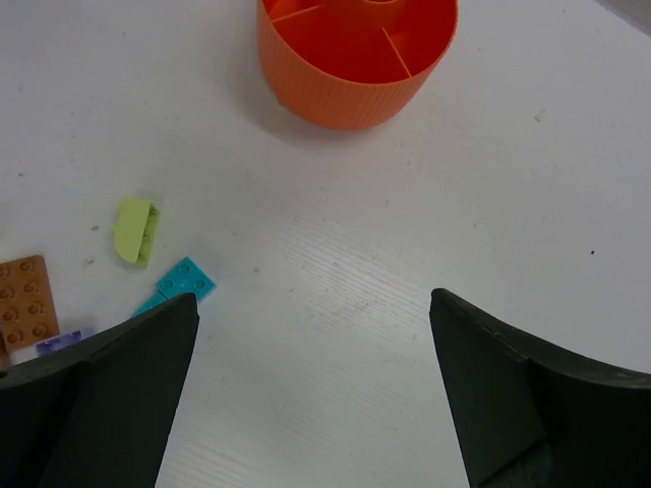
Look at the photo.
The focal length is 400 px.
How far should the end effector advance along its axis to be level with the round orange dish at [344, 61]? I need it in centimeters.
22.9
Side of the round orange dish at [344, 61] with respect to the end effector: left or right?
right
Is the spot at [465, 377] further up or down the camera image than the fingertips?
down
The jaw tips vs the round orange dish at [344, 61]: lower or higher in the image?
lower
